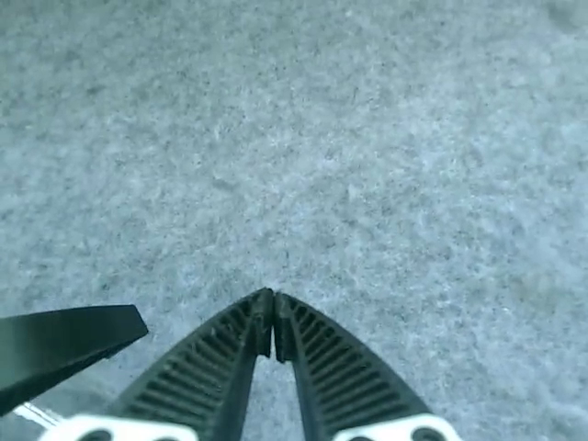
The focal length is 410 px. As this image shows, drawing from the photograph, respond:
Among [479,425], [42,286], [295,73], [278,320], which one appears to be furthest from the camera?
[295,73]

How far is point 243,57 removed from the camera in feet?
0.67

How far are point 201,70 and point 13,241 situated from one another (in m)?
0.12

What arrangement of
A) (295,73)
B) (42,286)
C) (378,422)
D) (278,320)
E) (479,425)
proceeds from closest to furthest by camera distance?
(378,422) → (278,320) → (479,425) → (42,286) → (295,73)

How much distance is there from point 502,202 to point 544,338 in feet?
0.18

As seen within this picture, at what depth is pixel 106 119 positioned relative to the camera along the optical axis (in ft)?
0.66

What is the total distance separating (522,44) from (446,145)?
65mm

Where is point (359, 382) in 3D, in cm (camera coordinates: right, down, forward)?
(1.2, 3.5, 8.9)

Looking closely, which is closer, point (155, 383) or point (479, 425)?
point (155, 383)

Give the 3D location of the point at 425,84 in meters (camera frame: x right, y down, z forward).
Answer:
(0.056, -0.063, 0.191)

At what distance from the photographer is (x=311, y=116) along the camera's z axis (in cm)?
19.0

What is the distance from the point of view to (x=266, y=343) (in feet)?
0.39

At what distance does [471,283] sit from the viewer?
0.522 feet

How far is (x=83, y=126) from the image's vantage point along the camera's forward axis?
20.0cm

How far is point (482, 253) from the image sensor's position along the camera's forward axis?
163mm

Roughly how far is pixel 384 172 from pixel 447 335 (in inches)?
2.77

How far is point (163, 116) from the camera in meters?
0.20

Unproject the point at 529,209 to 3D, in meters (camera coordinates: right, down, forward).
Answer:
(0.090, -0.005, 0.167)

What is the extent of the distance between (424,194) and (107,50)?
175mm

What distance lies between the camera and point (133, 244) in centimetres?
17.7

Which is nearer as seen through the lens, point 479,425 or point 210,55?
point 479,425

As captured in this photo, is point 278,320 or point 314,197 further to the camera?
point 314,197

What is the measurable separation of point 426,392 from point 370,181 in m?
0.09
